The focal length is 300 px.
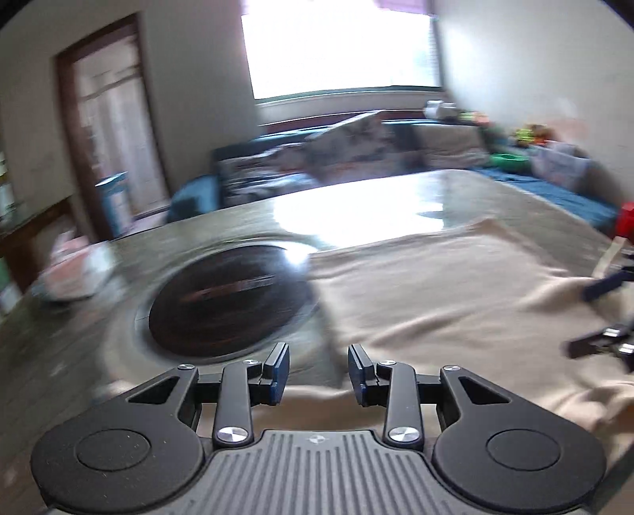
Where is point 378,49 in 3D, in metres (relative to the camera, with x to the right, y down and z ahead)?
(0.612, -2.400, 2.329)

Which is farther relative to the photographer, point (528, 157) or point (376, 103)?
point (376, 103)

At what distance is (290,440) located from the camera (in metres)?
0.060

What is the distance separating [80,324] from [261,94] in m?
2.799

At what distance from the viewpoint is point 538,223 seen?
1.275ft

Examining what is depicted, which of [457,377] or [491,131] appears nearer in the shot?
[457,377]

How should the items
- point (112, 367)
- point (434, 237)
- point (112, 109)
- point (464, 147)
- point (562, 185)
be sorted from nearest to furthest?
1. point (112, 367)
2. point (434, 237)
3. point (562, 185)
4. point (464, 147)
5. point (112, 109)

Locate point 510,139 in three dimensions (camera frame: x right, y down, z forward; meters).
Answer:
(1.575, -1.167, 1.854)

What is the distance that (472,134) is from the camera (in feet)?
6.496

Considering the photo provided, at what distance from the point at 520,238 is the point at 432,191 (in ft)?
0.816

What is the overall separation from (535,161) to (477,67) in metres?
1.266

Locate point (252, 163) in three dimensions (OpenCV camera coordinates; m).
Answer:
(-0.446, -0.774, 1.819)

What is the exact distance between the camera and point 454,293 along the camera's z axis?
0.270 m

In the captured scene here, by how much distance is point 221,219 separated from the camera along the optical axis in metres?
0.573

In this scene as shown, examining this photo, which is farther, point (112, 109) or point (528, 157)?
point (112, 109)

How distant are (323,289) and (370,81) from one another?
10.056ft

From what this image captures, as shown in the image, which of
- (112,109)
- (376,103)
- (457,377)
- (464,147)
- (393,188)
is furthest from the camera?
(112,109)

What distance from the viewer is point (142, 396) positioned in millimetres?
76

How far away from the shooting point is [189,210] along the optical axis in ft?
4.304

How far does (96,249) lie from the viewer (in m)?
0.394

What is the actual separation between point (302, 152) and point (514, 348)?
195.1 cm

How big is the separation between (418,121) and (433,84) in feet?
3.553

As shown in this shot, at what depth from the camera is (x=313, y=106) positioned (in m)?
2.446
